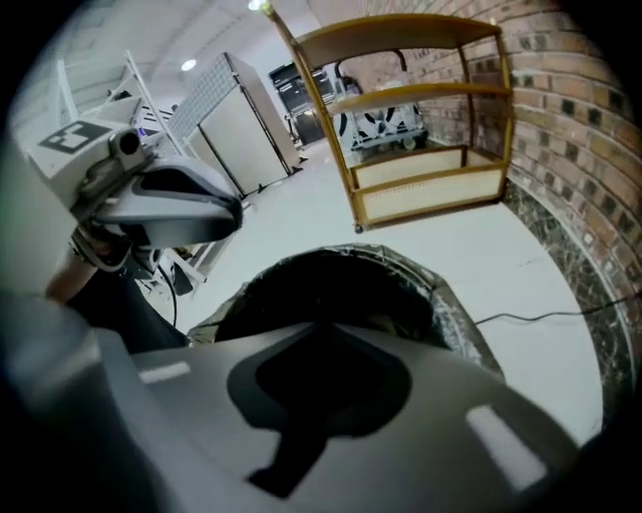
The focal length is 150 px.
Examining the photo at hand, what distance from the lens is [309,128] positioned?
419.8 centimetres

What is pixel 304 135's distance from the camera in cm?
436.7

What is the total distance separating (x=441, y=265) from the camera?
394 millimetres

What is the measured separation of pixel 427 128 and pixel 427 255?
1140 millimetres

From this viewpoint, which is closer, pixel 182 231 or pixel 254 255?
pixel 182 231

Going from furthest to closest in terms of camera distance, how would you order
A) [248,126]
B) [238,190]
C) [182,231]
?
[238,190]
[248,126]
[182,231]

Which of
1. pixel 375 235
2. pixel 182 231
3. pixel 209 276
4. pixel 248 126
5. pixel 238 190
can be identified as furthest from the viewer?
pixel 238 190

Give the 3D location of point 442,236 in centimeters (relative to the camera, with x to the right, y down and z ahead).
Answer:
(41.6, -5.5, 45.2)

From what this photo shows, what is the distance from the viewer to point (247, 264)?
2.703 feet

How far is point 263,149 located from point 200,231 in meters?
2.13

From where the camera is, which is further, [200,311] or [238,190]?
[238,190]

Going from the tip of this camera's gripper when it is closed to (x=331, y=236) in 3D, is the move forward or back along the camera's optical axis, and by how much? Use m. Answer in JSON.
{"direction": "forward", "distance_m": 0.580}

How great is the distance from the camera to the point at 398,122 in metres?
0.89

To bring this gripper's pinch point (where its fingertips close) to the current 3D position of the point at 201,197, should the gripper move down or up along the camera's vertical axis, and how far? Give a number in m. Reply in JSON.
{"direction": "up", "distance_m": 0.087}

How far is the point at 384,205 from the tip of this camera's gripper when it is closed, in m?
0.52

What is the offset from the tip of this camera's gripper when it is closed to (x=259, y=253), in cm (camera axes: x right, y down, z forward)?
(-36.6, -4.5, 73.4)

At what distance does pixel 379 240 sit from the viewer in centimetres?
55.6

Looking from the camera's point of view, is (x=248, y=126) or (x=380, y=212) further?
(x=248, y=126)

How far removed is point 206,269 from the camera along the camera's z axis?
1035 mm

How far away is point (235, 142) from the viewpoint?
5.158ft

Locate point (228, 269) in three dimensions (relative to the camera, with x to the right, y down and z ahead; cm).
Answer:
(-61.1, 10.5, 87.7)

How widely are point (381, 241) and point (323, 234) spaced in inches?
11.09

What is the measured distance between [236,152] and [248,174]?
352mm

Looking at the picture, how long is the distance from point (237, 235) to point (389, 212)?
3.932ft

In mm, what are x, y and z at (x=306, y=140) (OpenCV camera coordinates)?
(-588, -3802, 4465)

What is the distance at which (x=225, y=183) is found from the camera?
0.09 meters

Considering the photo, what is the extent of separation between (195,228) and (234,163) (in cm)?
245.1
